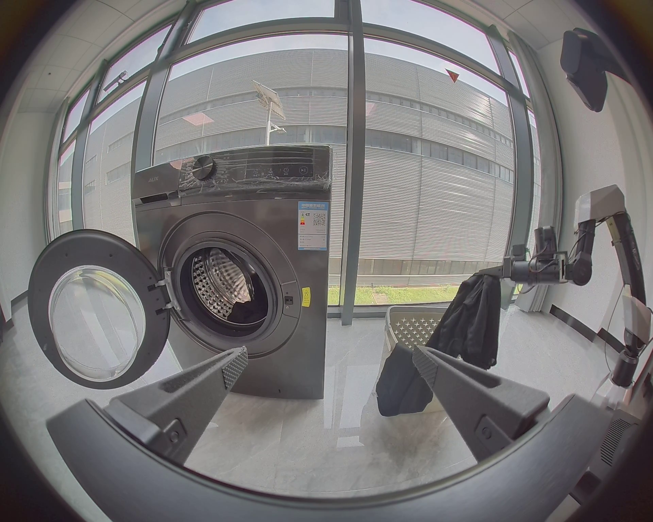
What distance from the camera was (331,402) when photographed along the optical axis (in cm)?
58.5

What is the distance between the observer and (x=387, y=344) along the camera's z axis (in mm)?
543

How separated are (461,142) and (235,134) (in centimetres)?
149.4

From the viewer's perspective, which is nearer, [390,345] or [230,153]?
[230,153]

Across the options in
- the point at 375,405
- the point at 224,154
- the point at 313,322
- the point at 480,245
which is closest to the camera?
the point at 224,154

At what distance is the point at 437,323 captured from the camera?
638 millimetres

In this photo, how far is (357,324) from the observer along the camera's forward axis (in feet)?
3.62

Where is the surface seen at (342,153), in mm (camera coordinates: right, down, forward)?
(93, -610, 917)

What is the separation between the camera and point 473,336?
0.33 metres

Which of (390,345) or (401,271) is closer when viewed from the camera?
(390,345)

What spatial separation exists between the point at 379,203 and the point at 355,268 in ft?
1.36

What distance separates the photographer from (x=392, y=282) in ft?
3.87

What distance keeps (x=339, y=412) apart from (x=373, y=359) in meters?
0.34

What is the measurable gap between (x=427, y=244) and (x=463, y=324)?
84.4cm

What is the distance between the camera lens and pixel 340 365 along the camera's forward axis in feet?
2.54

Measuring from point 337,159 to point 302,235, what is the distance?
0.75 metres

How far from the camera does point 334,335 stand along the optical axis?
3.248 feet

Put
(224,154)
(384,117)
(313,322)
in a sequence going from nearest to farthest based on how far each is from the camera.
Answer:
1. (224,154)
2. (313,322)
3. (384,117)

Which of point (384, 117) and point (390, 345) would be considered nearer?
point (390, 345)

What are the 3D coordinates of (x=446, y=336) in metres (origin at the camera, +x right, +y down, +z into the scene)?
(0.325, 0.207, 0.396)

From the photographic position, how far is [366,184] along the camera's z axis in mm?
971

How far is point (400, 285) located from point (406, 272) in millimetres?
111

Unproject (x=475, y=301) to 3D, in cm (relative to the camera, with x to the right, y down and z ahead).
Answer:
(37.8, 10.5, 35.9)
